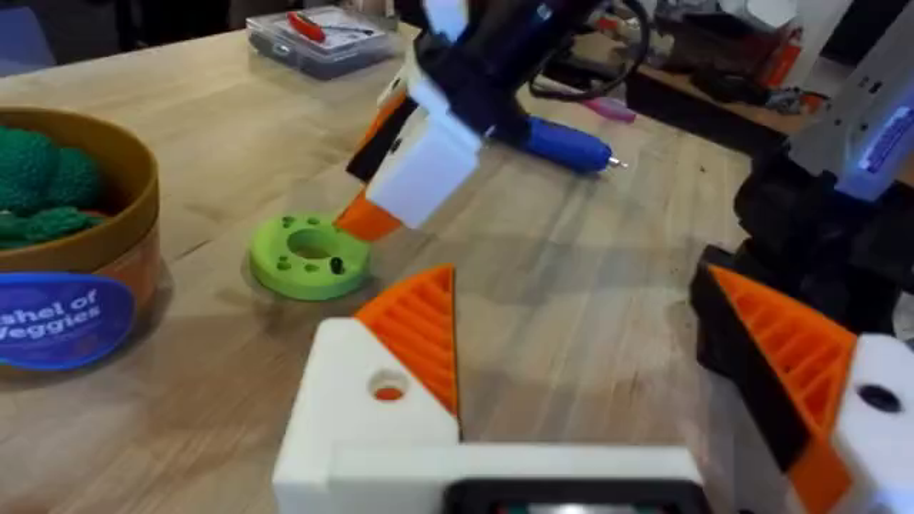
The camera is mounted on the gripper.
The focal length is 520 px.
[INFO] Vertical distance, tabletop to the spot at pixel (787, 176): 14 cm.
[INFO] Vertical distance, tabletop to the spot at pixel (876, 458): 22 cm.
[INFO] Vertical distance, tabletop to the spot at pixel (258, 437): 0 cm.
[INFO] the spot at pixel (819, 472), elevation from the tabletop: 21 cm.
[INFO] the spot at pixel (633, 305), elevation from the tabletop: 0 cm.
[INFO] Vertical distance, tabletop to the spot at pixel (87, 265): 8 cm.
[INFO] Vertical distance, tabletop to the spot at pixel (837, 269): 10 cm.
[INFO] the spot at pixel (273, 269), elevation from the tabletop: 2 cm.
